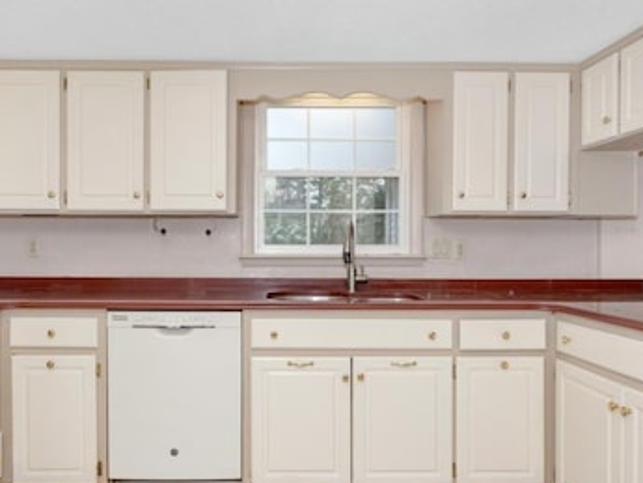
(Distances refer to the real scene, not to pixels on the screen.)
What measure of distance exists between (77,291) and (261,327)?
1.12 metres

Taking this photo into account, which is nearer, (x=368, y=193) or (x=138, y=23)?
(x=138, y=23)

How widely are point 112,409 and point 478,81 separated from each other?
7.75 feet

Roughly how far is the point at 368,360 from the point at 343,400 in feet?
0.67

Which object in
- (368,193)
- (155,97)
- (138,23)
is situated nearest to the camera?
(138,23)

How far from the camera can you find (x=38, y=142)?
2.58 metres

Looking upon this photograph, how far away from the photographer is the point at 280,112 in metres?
3.19

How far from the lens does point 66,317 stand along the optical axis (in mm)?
2340

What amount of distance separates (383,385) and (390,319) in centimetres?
29

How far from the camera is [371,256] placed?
10.4 ft

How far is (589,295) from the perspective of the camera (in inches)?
125

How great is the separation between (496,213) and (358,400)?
119cm

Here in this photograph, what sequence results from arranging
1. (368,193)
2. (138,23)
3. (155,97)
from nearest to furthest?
(138,23), (155,97), (368,193)

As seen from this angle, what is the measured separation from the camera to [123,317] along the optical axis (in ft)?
7.80

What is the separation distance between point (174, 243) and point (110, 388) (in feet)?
3.00

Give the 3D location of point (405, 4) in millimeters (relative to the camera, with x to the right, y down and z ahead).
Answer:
(301, -903, 2237)

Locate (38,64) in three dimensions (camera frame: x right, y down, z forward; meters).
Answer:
(-1.41, -0.88, 2.59)

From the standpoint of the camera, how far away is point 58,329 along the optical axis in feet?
7.66

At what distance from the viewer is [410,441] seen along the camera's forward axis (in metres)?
2.56

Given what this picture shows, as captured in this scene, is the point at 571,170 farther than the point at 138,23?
Yes

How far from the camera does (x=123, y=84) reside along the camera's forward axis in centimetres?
266

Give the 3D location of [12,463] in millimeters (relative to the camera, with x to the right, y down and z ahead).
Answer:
(-1384, 997, 2290)

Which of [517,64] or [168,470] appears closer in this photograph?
[168,470]
